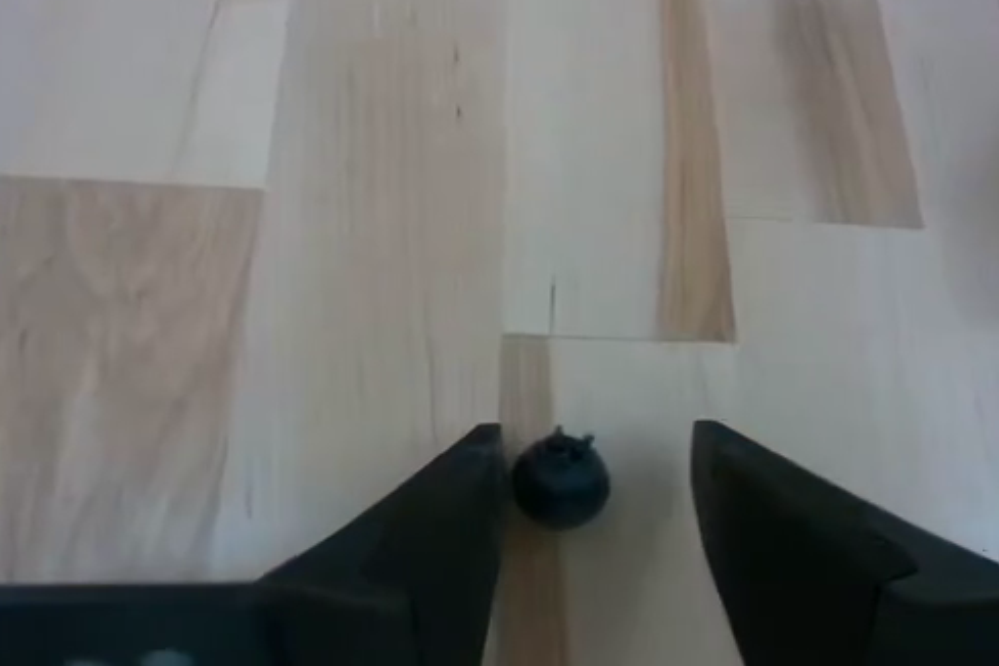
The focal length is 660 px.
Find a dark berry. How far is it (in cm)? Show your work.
Position in the image: (560, 481)
Endpoints: (535, 441), (588, 520)
Apparent size = √((588 - 535)² + (520 - 441)²) = 95 px
Actual size ≈ 1.5 cm
Distance = focal length × actual size / apparent size = 660 × 1.5 / 95 = 10.4 cm
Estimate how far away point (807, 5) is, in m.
0.149
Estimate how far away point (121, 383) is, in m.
0.106
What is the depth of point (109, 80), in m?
0.122
